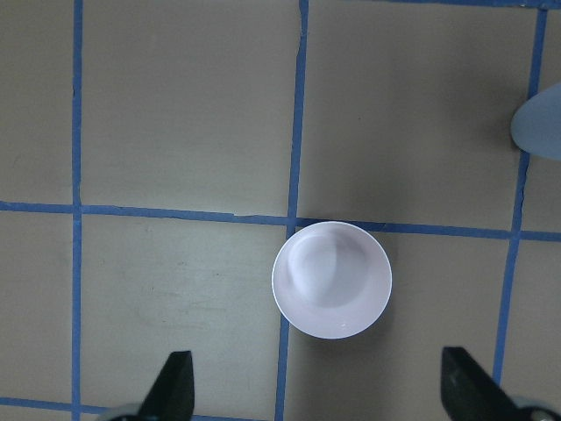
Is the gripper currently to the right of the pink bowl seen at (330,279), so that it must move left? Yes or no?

No

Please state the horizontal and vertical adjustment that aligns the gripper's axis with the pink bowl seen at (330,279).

Right: 0.038m / down: 0.049m

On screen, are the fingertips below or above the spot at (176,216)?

Below

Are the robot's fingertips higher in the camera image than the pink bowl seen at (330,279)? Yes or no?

No

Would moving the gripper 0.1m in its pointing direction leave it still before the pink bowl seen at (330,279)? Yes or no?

Yes

